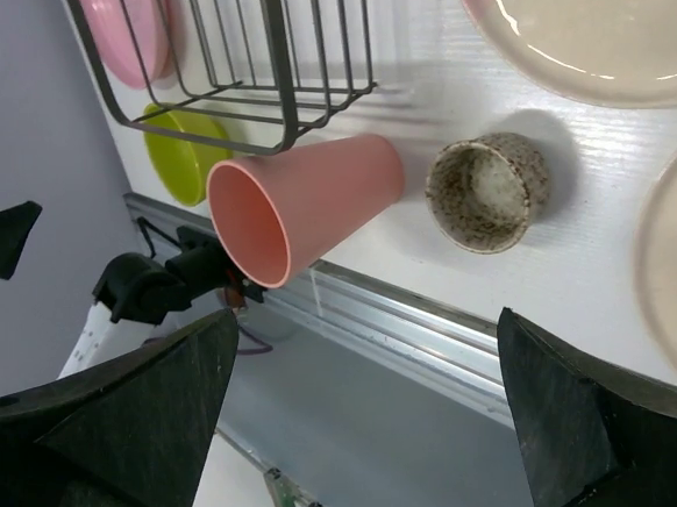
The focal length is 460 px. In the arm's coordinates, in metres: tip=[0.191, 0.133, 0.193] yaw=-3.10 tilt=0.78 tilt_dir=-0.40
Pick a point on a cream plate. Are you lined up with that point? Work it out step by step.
Cream plate: pixel (603, 45)
Going straight down, the gripper lands at: (586, 168)
Offset right in the picture: about -0.004 m
Offset up in the picture: about 0.065 m
Picture right, in the arm's axes = (cos(yaw), sin(yaw)) = (cos(-3.10), sin(-3.10)) = (-0.999, -0.042)
Picture up, in the arm's axes = (-sin(yaw), cos(yaw)) = (0.042, -0.999)
Move = offset right * picture right + offset up * picture up = -0.004 * (-0.999, -0.042) + 0.065 * (0.042, -0.999) = (0.007, -0.065) m
Goal = tip + move = (0.191, 0.133) + (0.007, -0.065) = (0.198, 0.068) m
Distance to move = sqrt(0.007^2 + (-0.065)^2) = 0.065 m
Lined up (within 0.02 m)? 0.065 >= 0.02, so no
